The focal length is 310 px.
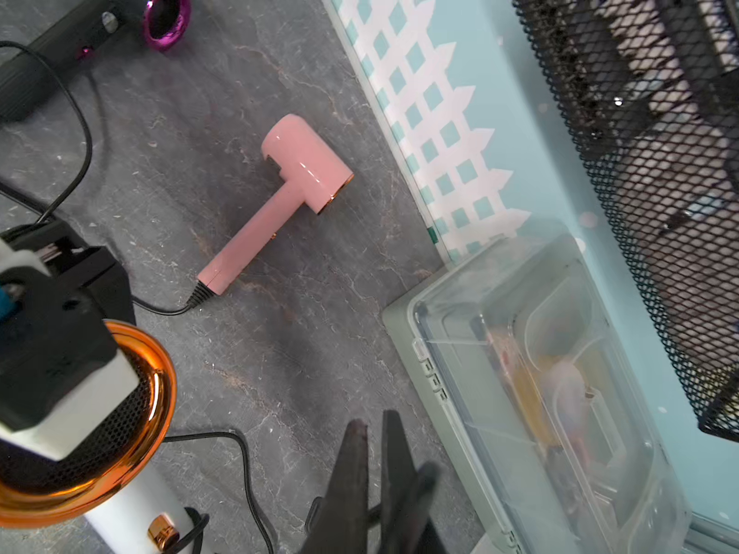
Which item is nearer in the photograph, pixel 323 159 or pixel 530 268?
pixel 530 268

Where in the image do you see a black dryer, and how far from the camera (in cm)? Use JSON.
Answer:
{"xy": [74, 47], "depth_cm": 32.4}

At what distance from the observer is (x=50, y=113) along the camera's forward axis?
1.102 ft

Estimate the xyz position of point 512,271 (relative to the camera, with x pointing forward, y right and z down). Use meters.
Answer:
(0.340, 0.156, -0.006)

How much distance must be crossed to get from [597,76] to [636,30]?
1.11 inches

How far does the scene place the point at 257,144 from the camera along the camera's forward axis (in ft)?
1.425

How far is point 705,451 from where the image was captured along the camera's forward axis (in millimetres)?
390

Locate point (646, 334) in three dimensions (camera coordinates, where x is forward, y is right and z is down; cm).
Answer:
(38.6, 34.0, 6.5)

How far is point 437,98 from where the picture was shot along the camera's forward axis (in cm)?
46.9

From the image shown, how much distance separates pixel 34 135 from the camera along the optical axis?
328mm

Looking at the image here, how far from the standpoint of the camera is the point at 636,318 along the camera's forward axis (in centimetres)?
38.9

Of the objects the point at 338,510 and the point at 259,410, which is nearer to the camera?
the point at 338,510

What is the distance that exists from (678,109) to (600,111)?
0.117 ft

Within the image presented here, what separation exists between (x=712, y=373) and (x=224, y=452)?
45.2cm

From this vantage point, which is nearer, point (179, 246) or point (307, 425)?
point (179, 246)

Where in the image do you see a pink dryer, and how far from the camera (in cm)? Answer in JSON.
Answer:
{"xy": [294, 193], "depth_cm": 40.6}

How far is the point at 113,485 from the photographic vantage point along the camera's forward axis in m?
0.152

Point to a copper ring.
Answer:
(74, 479)

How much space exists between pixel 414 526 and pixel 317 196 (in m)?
0.382

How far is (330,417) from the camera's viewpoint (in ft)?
1.435
